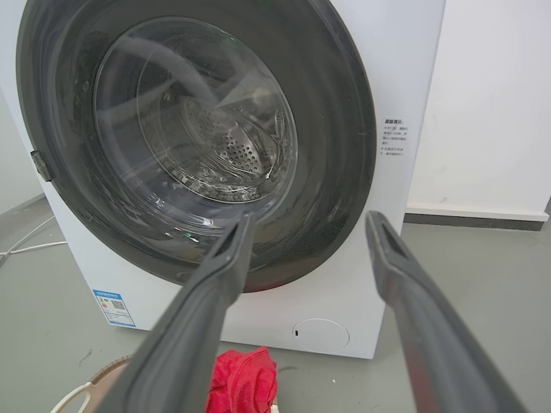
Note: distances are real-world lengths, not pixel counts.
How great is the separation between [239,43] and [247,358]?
0.46 meters

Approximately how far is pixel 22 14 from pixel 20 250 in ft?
3.22

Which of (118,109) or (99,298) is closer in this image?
(118,109)

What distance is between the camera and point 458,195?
947mm

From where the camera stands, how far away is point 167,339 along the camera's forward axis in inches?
2.83

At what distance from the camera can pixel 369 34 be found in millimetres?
303

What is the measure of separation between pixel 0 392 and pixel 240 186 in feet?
2.21

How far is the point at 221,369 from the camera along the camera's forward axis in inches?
17.89

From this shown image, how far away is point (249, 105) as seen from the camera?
0.41 m

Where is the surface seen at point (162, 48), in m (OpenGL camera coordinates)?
(-0.147, 0.207, -0.381)

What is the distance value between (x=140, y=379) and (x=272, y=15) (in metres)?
0.32

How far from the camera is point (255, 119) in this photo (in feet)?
1.40

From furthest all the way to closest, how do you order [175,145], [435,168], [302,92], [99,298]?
[435,168]
[99,298]
[175,145]
[302,92]

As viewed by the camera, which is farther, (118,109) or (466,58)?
(466,58)

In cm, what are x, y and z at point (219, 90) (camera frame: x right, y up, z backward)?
(-7.9, 16.6, -41.1)

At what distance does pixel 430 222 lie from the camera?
3.346 feet

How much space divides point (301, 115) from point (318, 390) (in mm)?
526

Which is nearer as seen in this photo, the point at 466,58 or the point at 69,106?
the point at 69,106

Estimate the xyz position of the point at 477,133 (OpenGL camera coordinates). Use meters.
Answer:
(0.640, 0.232, -0.833)

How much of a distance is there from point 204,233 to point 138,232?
0.11 metres

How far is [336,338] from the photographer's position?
22.31 inches

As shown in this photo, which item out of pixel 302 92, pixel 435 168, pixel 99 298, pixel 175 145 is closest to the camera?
pixel 302 92

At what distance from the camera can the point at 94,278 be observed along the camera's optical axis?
62.6 cm
